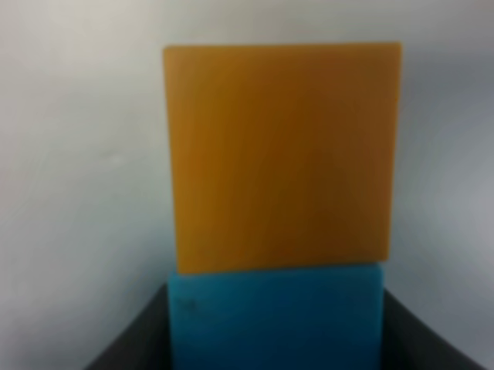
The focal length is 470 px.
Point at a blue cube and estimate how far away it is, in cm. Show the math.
Position in the image: (276, 316)
Edge pixels: (169, 316), (382, 316)
Size in pixels = 382 - 169 = 213 px
Physical size: about 4.2 cm
Depth = focal length * physical size / size in pixels = 470 * 4.2 / 213 = 9.3 cm
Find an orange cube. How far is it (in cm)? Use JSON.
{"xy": [281, 154], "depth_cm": 8.4}
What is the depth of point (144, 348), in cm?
9.5
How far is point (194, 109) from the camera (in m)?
0.080
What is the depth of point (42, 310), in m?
0.124
